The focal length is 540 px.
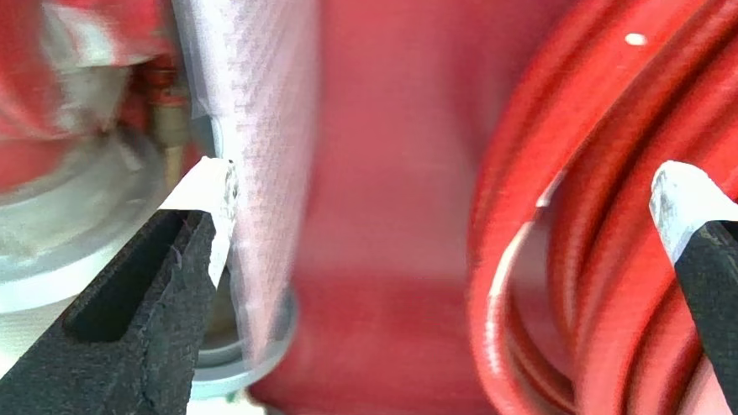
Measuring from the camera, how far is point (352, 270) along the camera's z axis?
38.8 centimetres

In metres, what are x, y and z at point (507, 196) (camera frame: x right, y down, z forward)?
(0.052, -0.004, 0.201)

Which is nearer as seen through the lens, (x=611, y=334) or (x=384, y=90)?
(x=611, y=334)

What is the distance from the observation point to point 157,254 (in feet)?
0.324

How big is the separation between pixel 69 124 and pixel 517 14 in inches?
7.56

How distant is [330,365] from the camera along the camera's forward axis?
0.477 m

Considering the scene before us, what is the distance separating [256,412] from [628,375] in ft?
1.091

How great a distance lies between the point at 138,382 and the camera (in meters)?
0.080

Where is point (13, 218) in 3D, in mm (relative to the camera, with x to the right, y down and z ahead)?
(-128, 4, 202)

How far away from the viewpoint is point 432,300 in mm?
405

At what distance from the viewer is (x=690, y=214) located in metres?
0.104

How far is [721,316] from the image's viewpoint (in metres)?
0.093

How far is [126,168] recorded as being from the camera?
23.5 cm

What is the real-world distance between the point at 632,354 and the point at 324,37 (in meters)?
0.197

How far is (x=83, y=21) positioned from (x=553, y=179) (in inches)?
6.20

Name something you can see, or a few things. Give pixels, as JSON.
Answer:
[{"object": "white hose", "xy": [260, 64]}]

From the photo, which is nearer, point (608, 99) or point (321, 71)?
point (608, 99)

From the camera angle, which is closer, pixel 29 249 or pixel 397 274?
pixel 29 249
